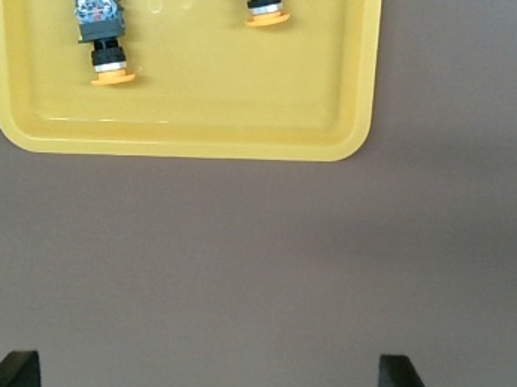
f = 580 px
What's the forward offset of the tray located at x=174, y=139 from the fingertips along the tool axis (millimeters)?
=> Close to 368 mm.
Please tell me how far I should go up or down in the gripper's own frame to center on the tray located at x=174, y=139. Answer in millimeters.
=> It's 34 mm up in the gripper's frame.
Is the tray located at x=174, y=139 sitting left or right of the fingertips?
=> Left!
